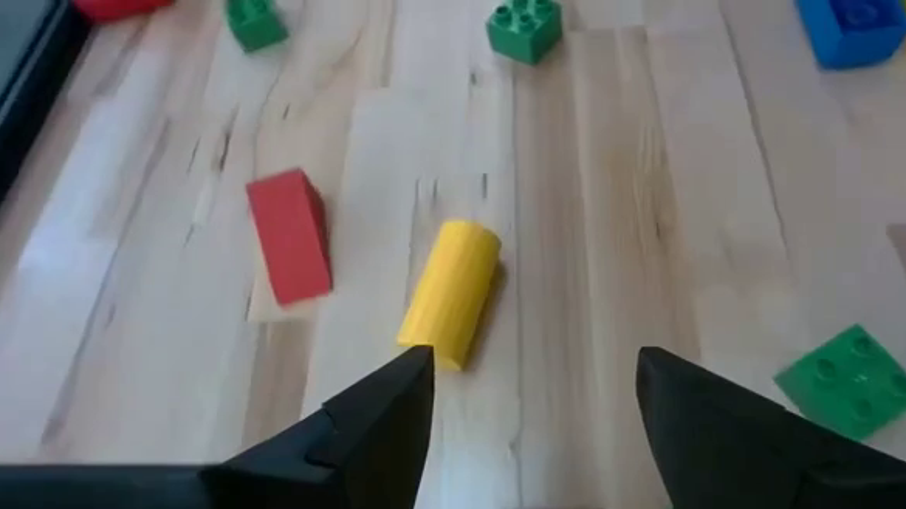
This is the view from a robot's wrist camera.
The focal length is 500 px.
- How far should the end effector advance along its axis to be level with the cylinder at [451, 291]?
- Around 100 mm
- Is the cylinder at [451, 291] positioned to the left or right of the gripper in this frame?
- Left
